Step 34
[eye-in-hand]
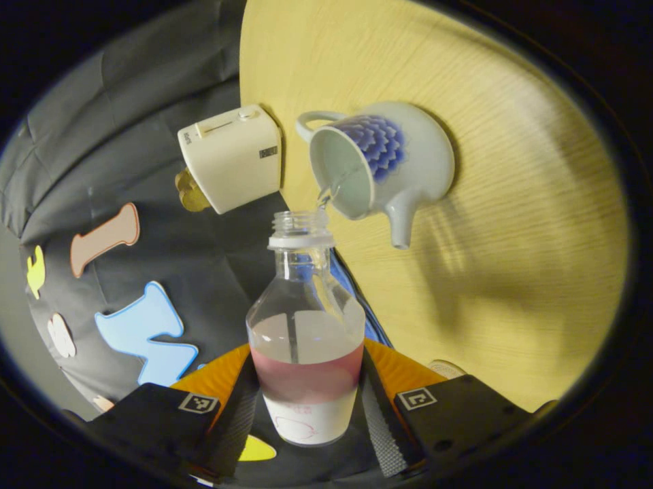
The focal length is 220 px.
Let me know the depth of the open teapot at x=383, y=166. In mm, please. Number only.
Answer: 93
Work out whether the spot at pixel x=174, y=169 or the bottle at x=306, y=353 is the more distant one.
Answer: spot at pixel x=174, y=169
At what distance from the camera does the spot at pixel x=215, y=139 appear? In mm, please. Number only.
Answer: 263
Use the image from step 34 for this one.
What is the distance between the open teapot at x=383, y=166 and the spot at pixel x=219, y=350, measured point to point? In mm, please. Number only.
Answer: 542
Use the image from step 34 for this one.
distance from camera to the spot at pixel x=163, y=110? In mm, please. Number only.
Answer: 380
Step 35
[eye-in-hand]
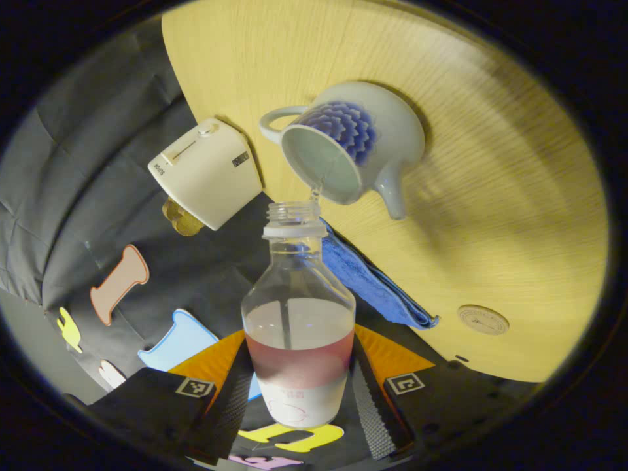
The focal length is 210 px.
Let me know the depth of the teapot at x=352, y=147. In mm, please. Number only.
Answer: 89
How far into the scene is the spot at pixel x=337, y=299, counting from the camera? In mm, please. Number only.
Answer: 102
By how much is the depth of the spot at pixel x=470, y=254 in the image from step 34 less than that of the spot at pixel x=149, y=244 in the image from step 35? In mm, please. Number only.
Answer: 328
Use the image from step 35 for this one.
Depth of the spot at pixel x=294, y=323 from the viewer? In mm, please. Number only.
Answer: 90
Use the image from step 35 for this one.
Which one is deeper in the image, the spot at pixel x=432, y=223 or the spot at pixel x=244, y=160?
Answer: spot at pixel x=244, y=160
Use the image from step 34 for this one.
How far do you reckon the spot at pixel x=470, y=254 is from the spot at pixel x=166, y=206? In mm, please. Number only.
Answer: 646
